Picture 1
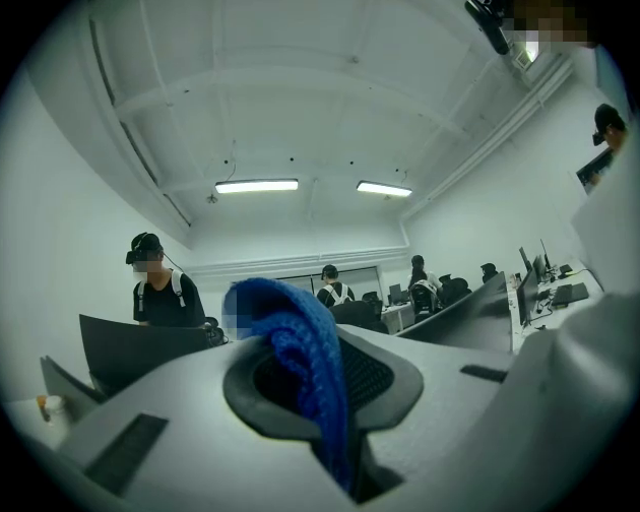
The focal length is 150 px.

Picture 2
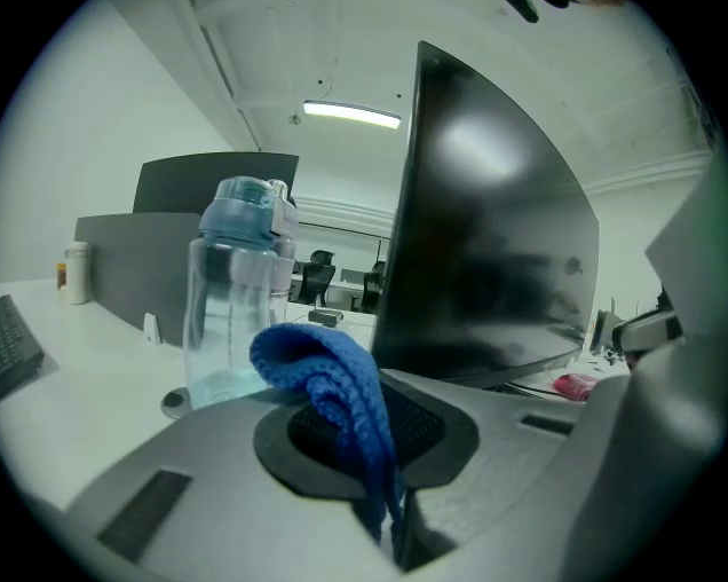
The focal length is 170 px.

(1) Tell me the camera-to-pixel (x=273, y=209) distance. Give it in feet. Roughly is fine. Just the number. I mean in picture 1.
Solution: 10
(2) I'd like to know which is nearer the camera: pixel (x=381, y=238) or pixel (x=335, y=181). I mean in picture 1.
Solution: pixel (x=335, y=181)
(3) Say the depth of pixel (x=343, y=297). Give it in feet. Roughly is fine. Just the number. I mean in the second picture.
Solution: 10
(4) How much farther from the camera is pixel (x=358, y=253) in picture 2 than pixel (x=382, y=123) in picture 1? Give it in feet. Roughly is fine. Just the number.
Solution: 5
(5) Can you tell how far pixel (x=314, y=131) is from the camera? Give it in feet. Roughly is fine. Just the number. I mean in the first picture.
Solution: 6
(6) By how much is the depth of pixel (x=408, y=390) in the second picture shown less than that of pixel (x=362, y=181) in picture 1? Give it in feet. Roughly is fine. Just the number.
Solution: 7
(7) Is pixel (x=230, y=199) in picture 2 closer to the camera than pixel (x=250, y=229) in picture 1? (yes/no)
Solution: yes
